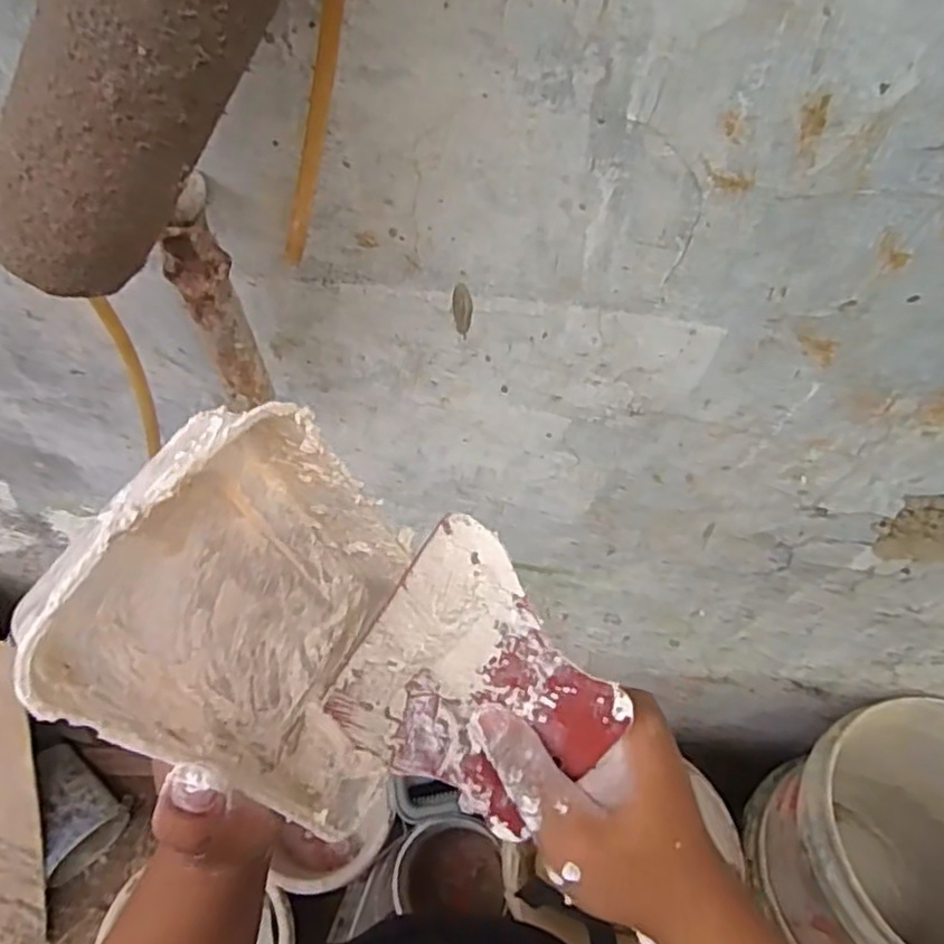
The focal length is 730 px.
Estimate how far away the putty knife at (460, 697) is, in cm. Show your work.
Opposite edges: (397, 586), (609, 753)
Actual size parallel to the image plane ~ 11.0 cm
Size in the image = sqrt((609 - 397)**2 + (753 - 586)**2) = 270 px
Distance = focal length * actual size / size in the image = 730 * 11.0 / 270 = 29.7 cm
